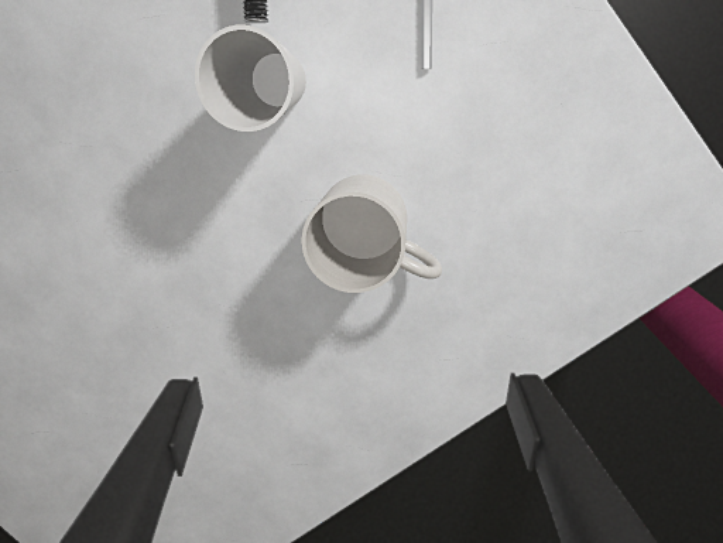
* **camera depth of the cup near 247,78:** 18 inches
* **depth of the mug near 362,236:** 20 inches
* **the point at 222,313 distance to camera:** 21 inches
